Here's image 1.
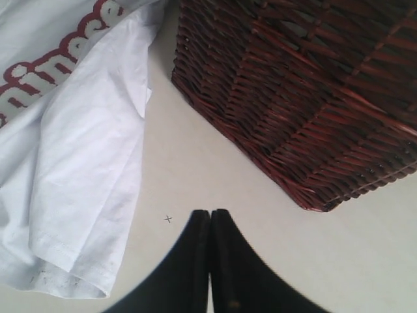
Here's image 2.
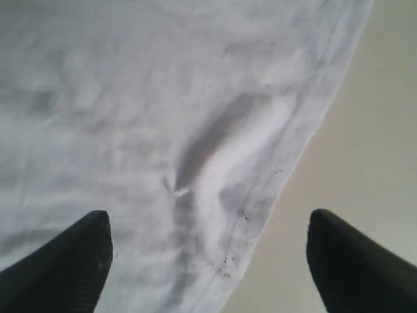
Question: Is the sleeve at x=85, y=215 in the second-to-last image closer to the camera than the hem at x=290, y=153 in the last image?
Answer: no

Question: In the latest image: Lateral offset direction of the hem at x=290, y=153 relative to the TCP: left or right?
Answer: right

